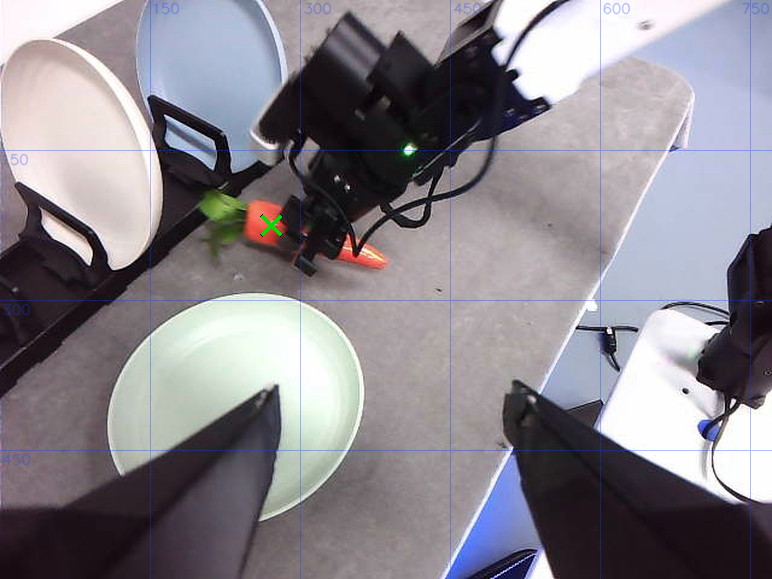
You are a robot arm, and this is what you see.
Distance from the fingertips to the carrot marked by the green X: 42.7 cm.
